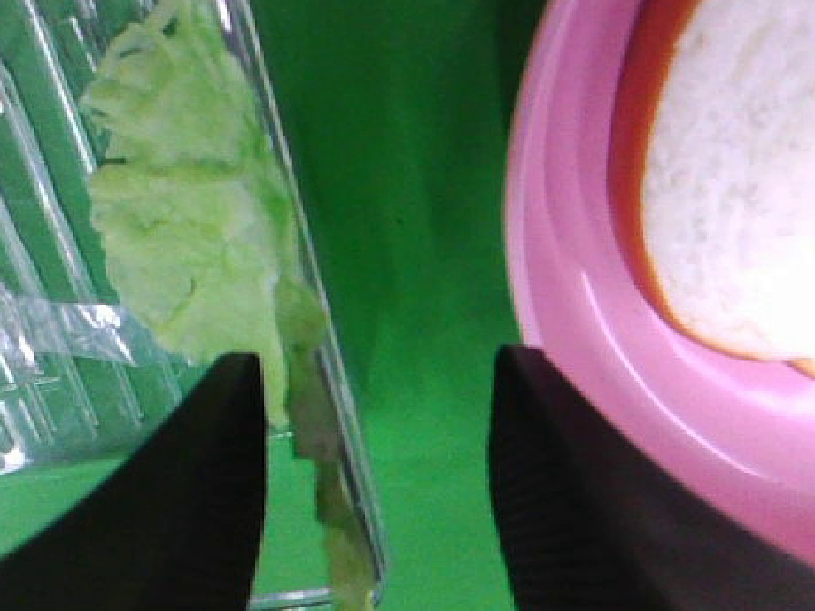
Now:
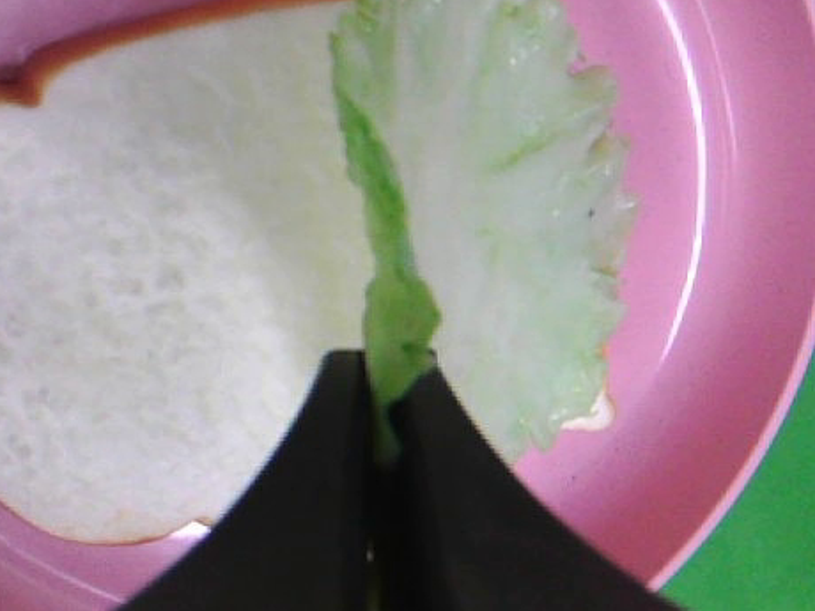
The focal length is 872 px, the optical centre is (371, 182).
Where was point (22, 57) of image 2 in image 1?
out of view
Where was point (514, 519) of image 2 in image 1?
on the gripper
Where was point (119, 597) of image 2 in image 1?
[668, 396]
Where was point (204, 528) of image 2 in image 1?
[794, 369]
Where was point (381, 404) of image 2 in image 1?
on the gripper
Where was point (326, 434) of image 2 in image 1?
on the gripper
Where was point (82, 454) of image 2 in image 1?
[746, 258]
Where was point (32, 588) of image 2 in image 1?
[615, 357]
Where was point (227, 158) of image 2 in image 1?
out of view
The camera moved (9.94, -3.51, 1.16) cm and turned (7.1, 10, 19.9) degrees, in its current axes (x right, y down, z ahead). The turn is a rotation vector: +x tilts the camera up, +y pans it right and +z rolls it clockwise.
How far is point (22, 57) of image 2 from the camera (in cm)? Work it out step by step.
Match in image 1: out of view, so can't triangulate
Depth ≈ 15.9 cm
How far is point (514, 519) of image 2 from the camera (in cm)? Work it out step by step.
Match in image 1: it moves with the camera, so can't triangulate
Depth ≈ 7.7 cm
